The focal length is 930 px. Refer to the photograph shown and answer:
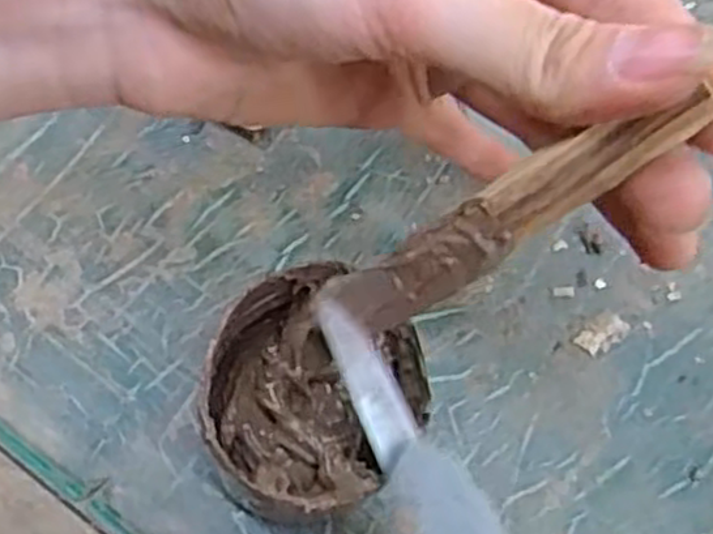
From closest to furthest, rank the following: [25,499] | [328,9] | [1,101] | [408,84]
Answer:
[328,9] < [1,101] < [408,84] < [25,499]

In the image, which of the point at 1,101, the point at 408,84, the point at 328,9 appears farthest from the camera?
the point at 408,84

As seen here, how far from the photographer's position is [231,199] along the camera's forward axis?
26.9 centimetres

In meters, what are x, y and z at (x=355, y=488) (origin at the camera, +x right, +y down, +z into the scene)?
(0.000, 0.048, 0.203)

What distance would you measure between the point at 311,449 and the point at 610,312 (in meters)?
0.102

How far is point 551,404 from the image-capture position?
260 mm

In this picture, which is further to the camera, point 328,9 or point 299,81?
point 299,81

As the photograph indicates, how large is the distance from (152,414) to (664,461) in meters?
0.139

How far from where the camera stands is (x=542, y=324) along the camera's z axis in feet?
0.871

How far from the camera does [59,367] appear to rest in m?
0.247

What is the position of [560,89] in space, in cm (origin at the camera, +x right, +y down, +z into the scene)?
(3.3, -2.9, 15.0)

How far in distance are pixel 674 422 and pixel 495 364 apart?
2.02 inches

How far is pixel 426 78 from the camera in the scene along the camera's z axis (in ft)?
0.673

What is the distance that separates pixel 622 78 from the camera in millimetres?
145

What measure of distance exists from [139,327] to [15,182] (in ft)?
0.186

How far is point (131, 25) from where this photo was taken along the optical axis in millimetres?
165

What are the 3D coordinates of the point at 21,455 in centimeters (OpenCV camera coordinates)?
(-8.4, 4.7, 23.2)

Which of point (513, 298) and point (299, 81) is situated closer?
point (299, 81)

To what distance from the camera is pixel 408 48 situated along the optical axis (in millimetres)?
152

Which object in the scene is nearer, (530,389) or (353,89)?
(353,89)

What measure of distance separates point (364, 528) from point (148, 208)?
0.107 m

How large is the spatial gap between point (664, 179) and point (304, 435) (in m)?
0.099

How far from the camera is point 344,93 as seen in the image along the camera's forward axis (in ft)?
0.649
